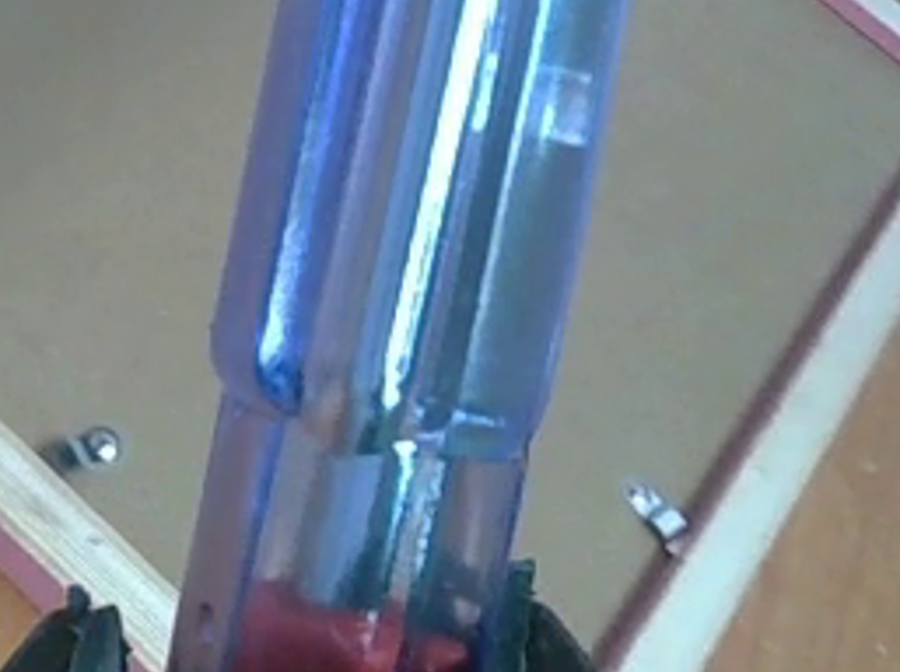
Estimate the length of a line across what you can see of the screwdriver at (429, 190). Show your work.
Real span ≈ 2.0 cm
Endpoints: (247, 159), (585, 218)
Apparent span = √((585 - 247)² + (218 - 159)²) = 343 px
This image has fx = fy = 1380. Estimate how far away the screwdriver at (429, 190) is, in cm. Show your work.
Distance from the camera = focal length × real span / apparent span = 1380 × 2.0 / 343 = 8.0 cm
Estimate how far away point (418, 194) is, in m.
0.077
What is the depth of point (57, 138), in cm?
33.7
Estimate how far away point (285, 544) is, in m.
0.077
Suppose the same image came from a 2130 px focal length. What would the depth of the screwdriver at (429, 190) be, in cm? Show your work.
Distance from the camera = focal length × real span / apparent span = 2130 × 2.0 / 343 = 12.4 cm
